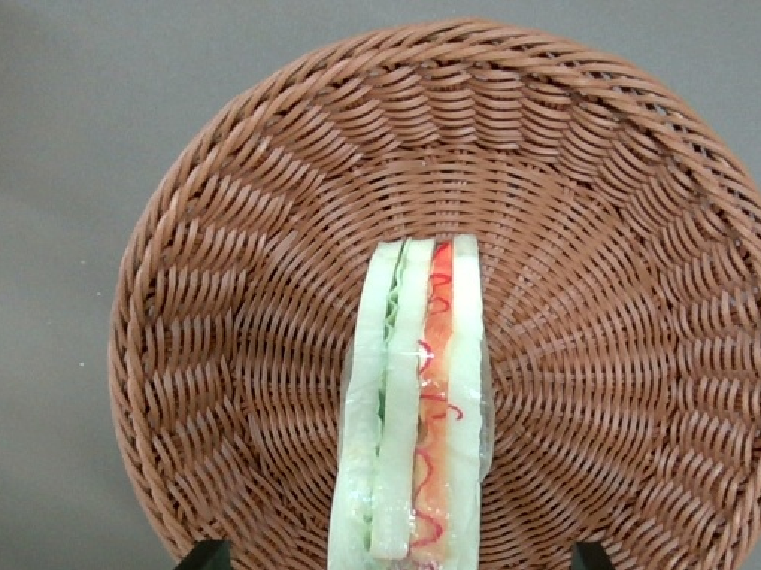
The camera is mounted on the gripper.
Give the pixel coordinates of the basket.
x=163, y=299

